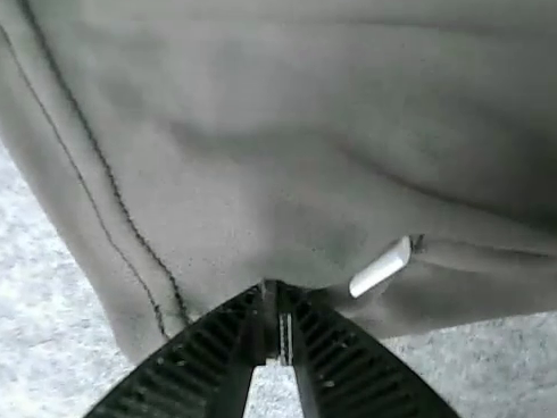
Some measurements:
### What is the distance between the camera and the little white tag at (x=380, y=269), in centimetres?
14.2 centimetres

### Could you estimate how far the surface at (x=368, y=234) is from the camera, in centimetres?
14.2 centimetres

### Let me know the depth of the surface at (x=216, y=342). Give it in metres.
0.106 metres

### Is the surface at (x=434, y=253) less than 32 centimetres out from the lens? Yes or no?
Yes

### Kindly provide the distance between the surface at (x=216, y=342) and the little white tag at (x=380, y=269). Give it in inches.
2.2 inches

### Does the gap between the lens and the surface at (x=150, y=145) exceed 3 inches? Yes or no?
Yes

